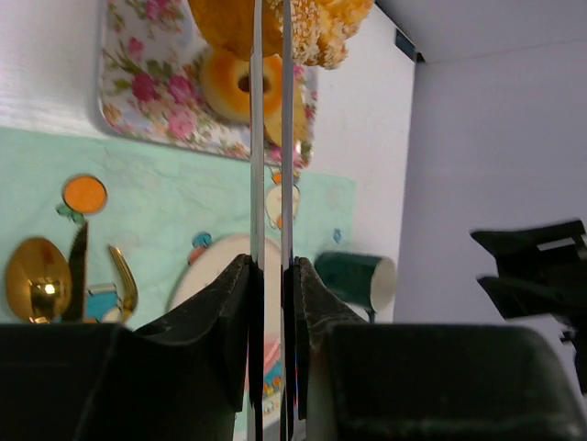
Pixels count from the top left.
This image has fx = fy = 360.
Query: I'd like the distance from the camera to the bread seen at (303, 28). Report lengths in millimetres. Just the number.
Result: 209
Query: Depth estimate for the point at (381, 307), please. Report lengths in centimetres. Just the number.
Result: 53.0
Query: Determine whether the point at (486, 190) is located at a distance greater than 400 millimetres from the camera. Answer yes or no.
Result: Yes
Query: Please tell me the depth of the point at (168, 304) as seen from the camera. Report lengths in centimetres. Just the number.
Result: 37.8
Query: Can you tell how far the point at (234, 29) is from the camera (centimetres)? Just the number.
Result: 23.8
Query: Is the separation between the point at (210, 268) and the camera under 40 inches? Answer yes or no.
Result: Yes
